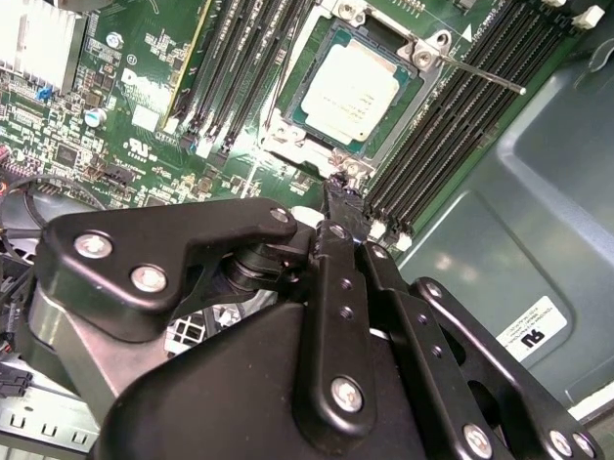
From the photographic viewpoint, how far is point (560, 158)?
0.610 ft

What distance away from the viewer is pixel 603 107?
0.18 meters

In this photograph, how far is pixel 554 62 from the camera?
0.20m

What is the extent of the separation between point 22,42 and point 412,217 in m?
0.23

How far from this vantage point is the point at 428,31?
19.6cm

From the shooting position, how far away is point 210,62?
201 millimetres

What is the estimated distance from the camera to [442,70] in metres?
0.21

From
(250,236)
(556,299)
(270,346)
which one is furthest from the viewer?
(556,299)

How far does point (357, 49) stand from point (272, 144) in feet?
0.22

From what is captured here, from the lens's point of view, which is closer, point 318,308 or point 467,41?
point 318,308

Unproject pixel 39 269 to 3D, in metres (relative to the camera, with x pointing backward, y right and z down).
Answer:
(-0.068, -0.047, 0.007)

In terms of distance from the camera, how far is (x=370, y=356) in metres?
0.07

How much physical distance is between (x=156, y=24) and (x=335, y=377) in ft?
0.66

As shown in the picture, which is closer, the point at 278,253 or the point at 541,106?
the point at 278,253

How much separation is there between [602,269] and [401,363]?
0.344 feet

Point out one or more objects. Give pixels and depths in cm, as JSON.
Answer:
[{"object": "cpu", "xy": [357, 88], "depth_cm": 20.4}]

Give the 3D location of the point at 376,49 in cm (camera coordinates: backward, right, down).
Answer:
(-19.8, 3.6, -9.3)

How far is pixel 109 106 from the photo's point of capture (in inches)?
8.55
